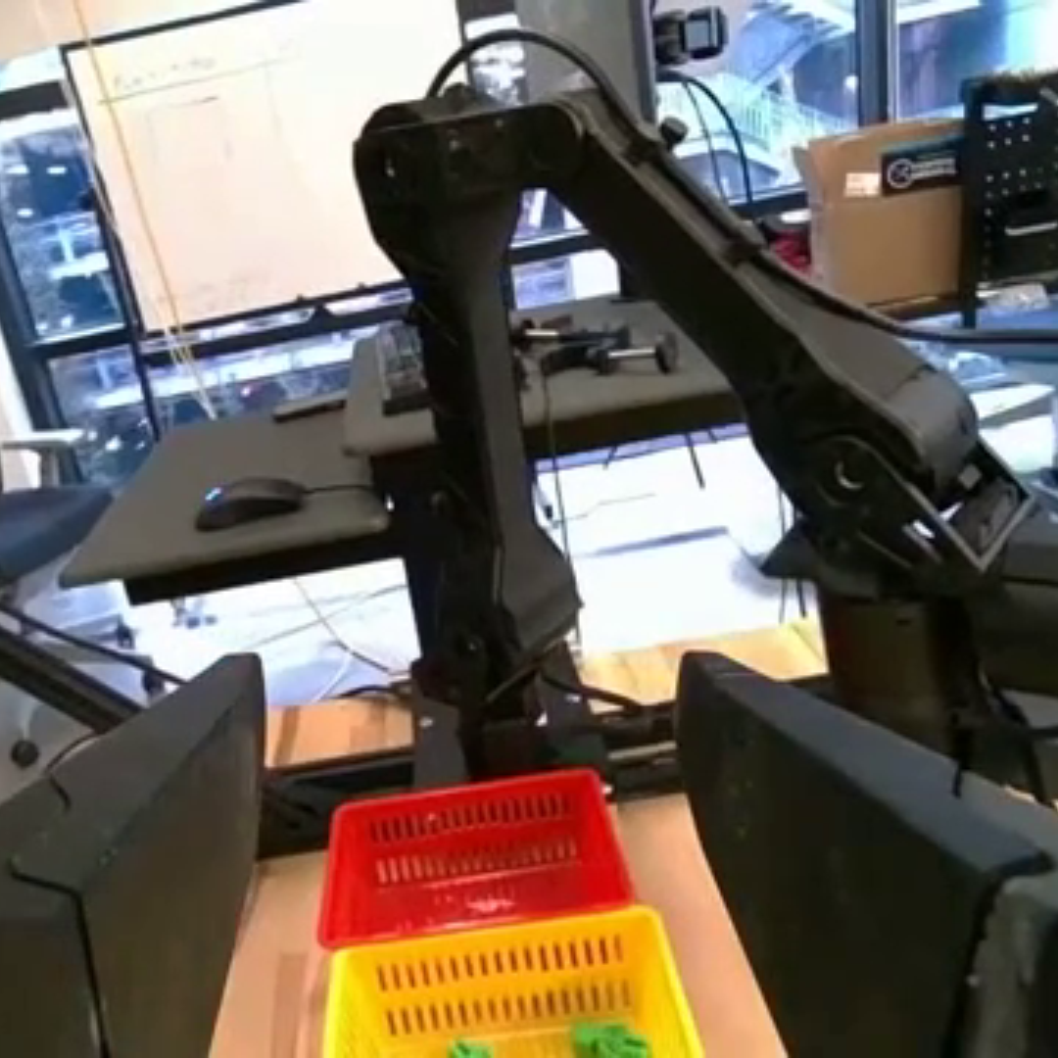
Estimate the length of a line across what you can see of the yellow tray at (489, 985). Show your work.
Physical size ≈ 15.3 cm
Opposite edges: (330, 983), (677, 983)
Size in the image = 677 - 330 = 347 px
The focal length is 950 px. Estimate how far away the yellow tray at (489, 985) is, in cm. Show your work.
Depth = focal length * physical size / size in the image = 950 * 15.3 / 347 = 41.9 cm
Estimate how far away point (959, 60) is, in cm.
317.9
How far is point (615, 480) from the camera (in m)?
3.498
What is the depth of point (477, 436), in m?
0.513
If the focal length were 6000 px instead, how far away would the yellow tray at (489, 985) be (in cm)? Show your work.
Depth = focal length * physical size / size in the image = 6000 * 15.3 / 347 = 264.6 cm
